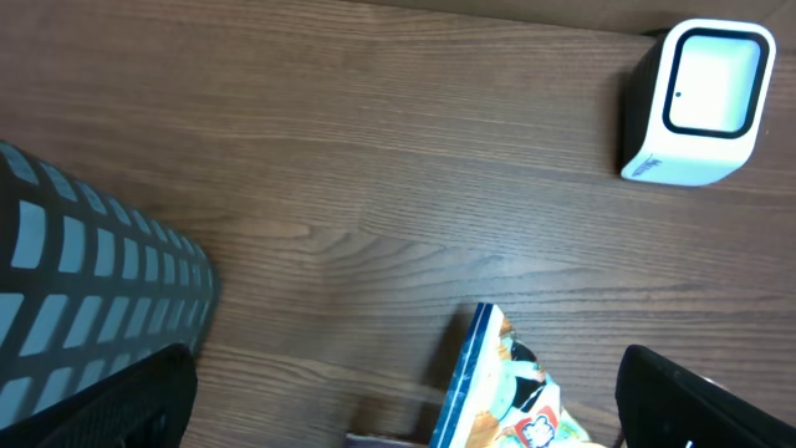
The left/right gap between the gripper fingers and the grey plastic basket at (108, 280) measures 15.0cm left.
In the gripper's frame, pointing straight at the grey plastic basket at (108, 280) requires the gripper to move down.
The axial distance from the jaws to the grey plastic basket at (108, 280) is 10.3cm.
